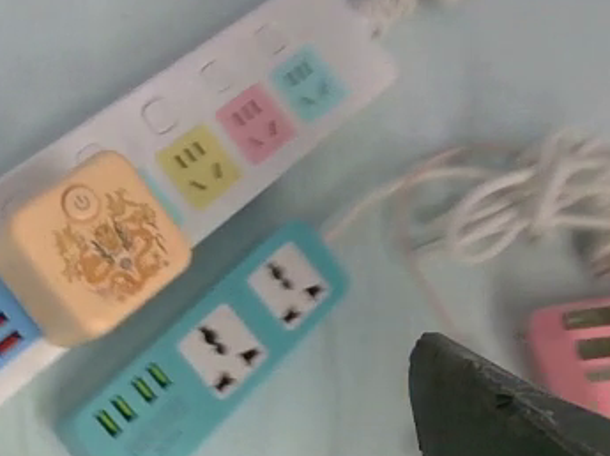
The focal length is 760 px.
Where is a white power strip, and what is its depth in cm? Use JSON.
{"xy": [216, 126], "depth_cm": 38.2}
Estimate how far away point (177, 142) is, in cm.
37.2
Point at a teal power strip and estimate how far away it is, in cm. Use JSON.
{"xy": [133, 435], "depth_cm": 33.1}
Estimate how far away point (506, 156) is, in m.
0.494
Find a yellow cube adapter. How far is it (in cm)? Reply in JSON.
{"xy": [91, 250], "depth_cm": 28.1}
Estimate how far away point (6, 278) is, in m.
0.312
